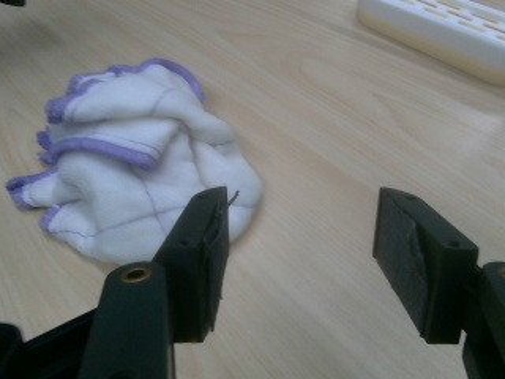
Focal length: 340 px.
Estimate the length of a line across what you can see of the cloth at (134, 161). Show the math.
True size ≈ 13.5 cm
Edge pixels: (9, 192), (235, 137)
Apparent size = √((235 − 9)² + (192 − 137)²) = 233 px
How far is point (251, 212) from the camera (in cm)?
18.9
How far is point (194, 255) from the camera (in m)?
0.07
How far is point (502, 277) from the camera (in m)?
0.07
